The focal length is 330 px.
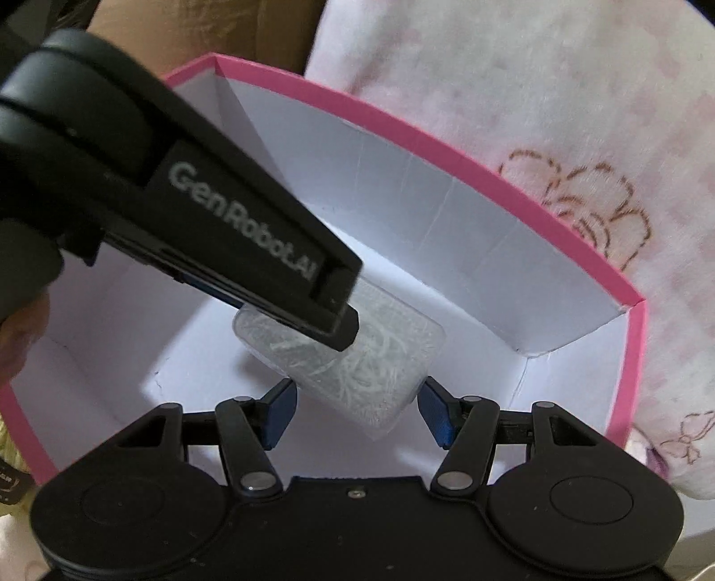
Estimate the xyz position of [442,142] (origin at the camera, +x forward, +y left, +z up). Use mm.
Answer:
(137, -40, 77)

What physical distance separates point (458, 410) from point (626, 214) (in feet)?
0.39

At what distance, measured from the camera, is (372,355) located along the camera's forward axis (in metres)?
0.13

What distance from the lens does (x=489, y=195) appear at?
0.14m

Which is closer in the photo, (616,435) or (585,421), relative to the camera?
(616,435)

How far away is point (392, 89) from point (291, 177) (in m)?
0.09

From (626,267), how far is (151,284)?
0.985 feet

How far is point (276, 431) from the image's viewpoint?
0.10 m

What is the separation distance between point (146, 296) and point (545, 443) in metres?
0.25

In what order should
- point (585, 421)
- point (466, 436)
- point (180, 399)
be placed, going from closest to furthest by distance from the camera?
point (466, 436)
point (585, 421)
point (180, 399)

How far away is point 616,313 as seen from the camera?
139mm

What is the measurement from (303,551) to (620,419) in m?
0.14

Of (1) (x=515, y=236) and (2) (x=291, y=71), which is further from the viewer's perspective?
(2) (x=291, y=71)

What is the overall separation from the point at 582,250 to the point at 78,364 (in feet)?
1.07

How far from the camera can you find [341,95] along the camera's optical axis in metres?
0.14

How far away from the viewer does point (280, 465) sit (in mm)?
180

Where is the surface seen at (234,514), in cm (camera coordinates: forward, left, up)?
(4.6, 2.1, -3.5)

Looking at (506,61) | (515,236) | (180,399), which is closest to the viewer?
(506,61)

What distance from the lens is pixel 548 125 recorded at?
0.11 meters

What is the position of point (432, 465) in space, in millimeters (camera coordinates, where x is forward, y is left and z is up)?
(190, -49, -100)

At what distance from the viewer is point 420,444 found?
19.5cm

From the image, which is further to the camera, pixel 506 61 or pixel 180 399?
pixel 180 399

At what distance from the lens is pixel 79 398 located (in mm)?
160
